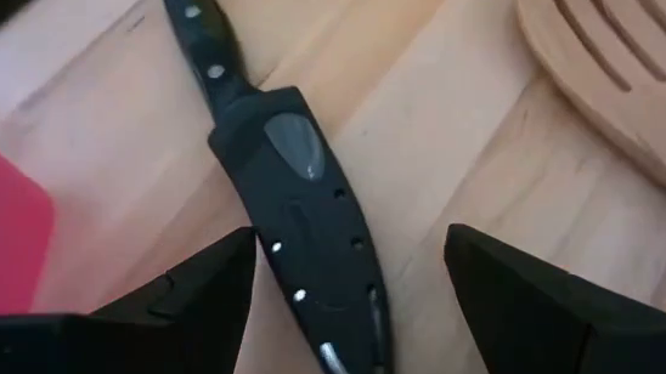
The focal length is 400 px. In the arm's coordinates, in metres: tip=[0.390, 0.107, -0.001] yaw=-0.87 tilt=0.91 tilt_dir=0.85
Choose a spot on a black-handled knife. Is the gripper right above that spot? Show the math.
Black-handled knife: at (294, 216)
Where the gripper would land: (358, 244)
Offset right in the picture ≈ -0.017 m
Offset up in the picture ≈ 0.006 m
Picture right, in the arm's axes = (cos(yaw), sin(yaw)) = (cos(-0.87), sin(-0.87)) = (0.645, -0.764)
Picture up, in the arm's axes = (-sin(yaw), cos(yaw)) = (0.764, 0.645)
Move = offset right × picture right + offset up × picture up = -0.017 × (0.645, -0.764) + 0.006 × (0.764, 0.645) = (-0.006, 0.017) m
Target = tip + move = (0.390, 0.107) + (-0.006, 0.017) = (0.384, 0.124) m
Length of the move = √((-0.006)² + 0.017²) = 0.018 m
Lined up (within 0.02 m)? 0.018 < 0.02, so yes
